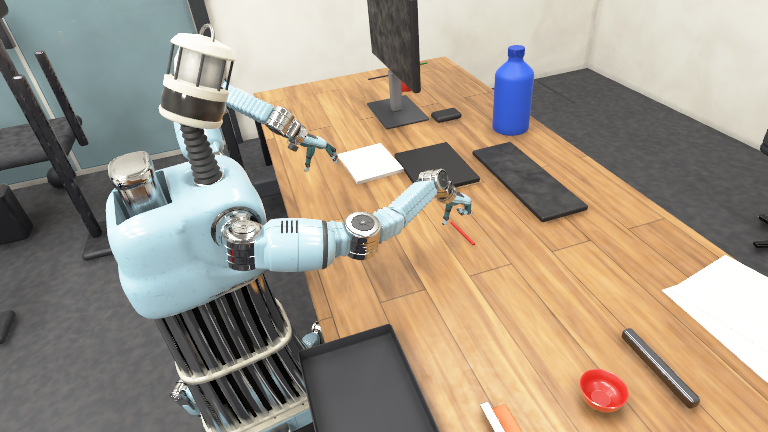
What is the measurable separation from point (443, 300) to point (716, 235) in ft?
6.64

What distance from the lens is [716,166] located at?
10.316 ft

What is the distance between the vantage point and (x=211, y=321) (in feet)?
4.38

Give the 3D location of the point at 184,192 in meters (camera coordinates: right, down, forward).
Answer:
(-0.478, -0.056, 1.176)

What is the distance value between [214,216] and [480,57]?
3605 mm

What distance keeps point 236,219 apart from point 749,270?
4.585 feet

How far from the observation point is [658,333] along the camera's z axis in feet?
4.07

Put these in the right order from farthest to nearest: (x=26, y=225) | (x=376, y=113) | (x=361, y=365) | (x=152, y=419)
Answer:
(x=26, y=225), (x=376, y=113), (x=152, y=419), (x=361, y=365)

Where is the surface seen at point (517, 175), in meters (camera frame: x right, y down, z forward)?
(0.501, -0.152, 1.844)

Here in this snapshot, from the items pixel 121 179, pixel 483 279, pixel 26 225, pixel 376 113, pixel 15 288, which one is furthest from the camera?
pixel 26 225

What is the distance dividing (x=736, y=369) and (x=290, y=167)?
163.3 cm

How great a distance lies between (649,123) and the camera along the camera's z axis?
12.069ft

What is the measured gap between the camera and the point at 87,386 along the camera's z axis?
2.15 m

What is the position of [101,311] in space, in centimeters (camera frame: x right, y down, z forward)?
(-145.3, 49.1, 252.5)

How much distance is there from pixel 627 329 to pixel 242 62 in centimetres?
327.9

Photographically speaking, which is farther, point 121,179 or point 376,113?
point 376,113

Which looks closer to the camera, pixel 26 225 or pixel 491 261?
pixel 491 261

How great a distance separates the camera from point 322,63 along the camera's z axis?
3853 mm

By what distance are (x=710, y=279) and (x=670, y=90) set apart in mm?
3018

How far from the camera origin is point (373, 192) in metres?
1.87

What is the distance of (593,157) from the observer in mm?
3353

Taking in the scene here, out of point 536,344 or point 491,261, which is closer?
point 536,344

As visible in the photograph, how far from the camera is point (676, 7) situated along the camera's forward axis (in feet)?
11.77
